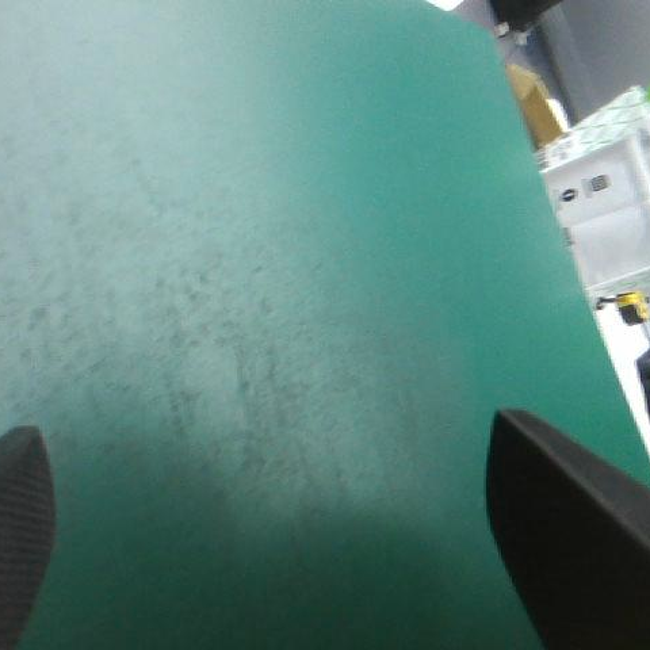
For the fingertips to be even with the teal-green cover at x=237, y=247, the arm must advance 11.5 in.
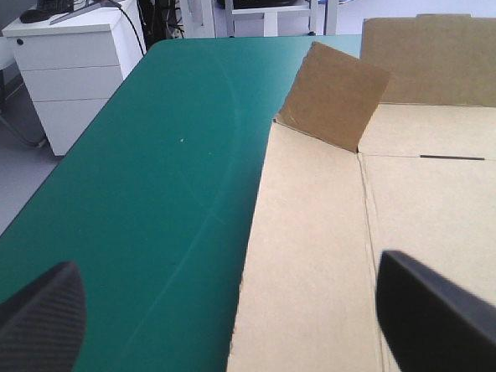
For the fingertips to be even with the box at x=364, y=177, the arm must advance 11.0 in.
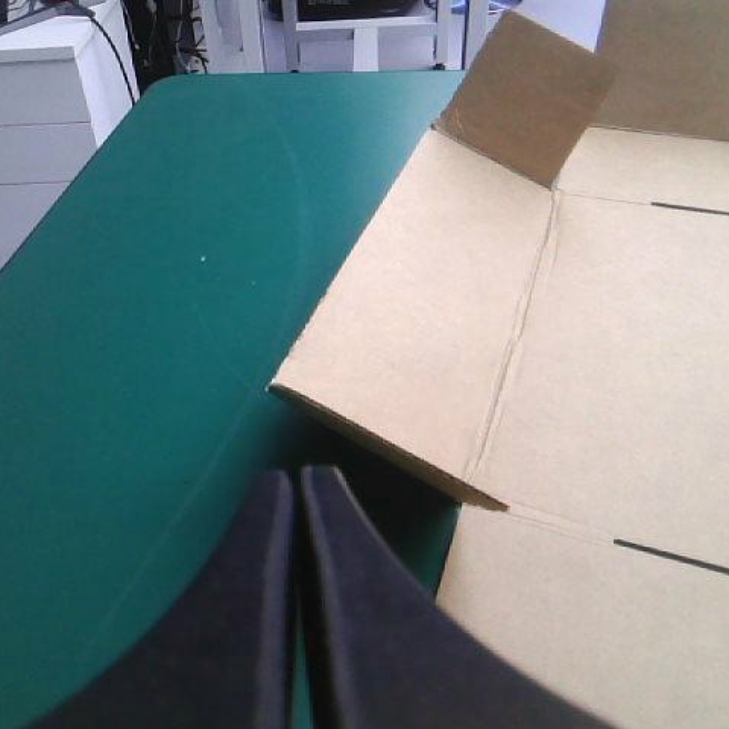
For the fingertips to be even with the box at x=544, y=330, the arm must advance 11.0 in.
